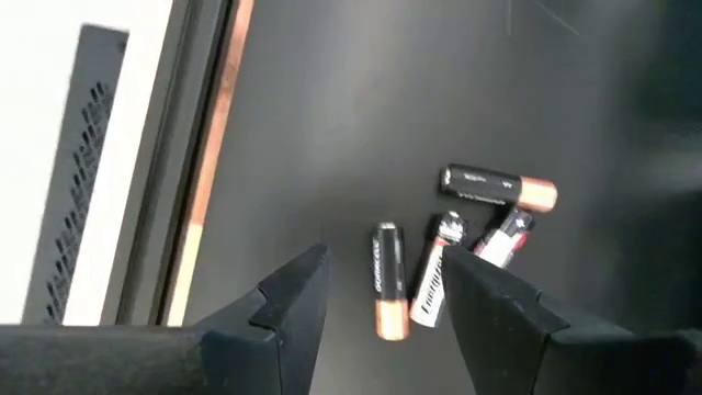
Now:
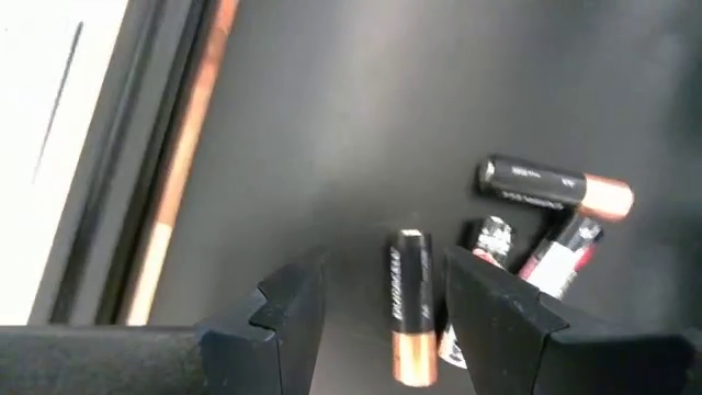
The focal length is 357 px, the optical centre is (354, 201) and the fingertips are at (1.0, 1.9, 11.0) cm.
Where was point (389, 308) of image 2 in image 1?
[372, 282]
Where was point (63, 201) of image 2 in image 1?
[123, 209]
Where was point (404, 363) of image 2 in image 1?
[384, 323]
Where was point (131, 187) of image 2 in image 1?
[174, 195]
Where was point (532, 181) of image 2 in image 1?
[480, 184]
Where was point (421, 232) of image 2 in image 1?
[395, 225]
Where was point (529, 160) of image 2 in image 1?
[478, 168]
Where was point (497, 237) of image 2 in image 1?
[452, 228]
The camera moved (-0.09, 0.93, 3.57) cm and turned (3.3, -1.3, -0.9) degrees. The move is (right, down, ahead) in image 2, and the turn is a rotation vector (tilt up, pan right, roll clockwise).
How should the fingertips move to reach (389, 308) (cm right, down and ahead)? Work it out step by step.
Match in image 1: (372, 282)
Lens distortion: small
With the camera's turn undone = (372, 282) rotated by (-3.3, 1.3, 0.9) degrees = (379, 304)
Parallax in x = 379 - 389 = -10 px
Pixels from centre = 379 - 354 = 25 px
Depth = (focal length * move right - pixels from centre * move ahead) / parallax = (357 * (-0.09) - 25 * 3.57) / (-10) = (-32.13 - 89.25) / (-10) = -121.38 / (-10) = 12.1 cm
Right of the camera = (x - centre x) * depth / focal length = (389 - 354) * 12.1 / 357 = 1.2 cm
Down from the camera = (y - centre y) * depth / focal length = (308 - 201) * 12.1 / 357 = 3.6 cm
Offset = (right, down, depth) - fingertips = (1.2, 3.6, 12.1) - (1.0, 1.9, 11.0) = (0.2, 1.7, 1.1) cm
Would the fingertips close on that exact spot? no
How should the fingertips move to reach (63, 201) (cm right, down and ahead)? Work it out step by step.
Match in image 1: (123, 209)
Lens distortion: small
With the camera's turn undone = (123, 209) rotated by (-3.3, 1.3, 0.9) degrees = (133, 226)
Parallax in x = 133 - 63 = 70 px
Pixels from centre = 133 - 354 = -221 px
Depth = (focal length * move right - pixels from centre * move ahead) / parallax = (357 * (-0.09) - (-221) * 3.57) / 70 = (-32.13 - (-788.97)) / 70 = 756.84 / 70 = 10.8 cm
Right of the camera ≈ -9.0 cm
Down from the camera ≈ 0.0 cm
Offset = (right, down, depth) - fingertips = (-9.0, 0.0, 10.8) - (1.0, 1.9, 11.0) = (-10.0, -1.9, -0.2) cm
Would the fingertips close on that exact spot? no
